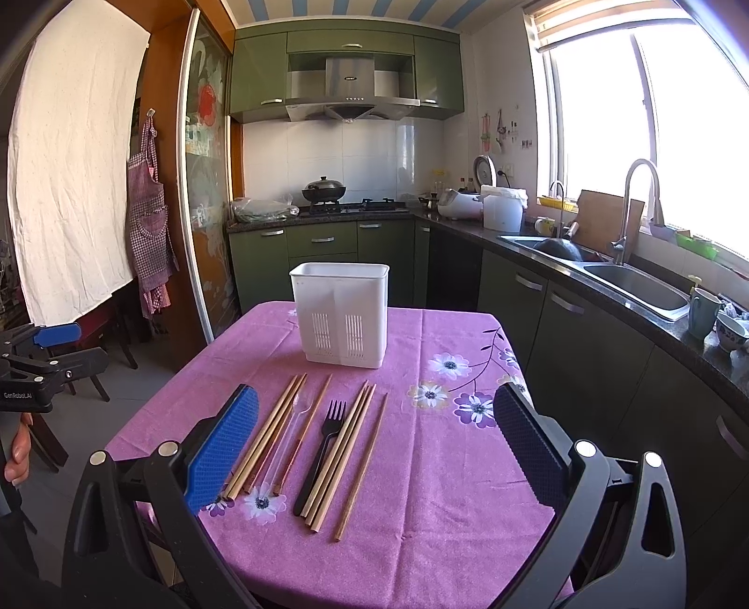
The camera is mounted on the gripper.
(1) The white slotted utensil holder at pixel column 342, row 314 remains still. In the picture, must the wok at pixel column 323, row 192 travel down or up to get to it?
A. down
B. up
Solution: A. down
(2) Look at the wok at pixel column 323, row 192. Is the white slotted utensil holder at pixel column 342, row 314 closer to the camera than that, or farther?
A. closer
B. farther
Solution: A. closer
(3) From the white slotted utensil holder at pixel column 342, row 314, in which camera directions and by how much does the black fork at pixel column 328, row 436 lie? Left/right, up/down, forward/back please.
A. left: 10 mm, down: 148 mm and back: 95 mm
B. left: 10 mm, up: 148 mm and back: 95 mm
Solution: A. left: 10 mm, down: 148 mm and back: 95 mm
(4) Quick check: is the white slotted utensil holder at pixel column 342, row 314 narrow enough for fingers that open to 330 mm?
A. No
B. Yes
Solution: B. Yes
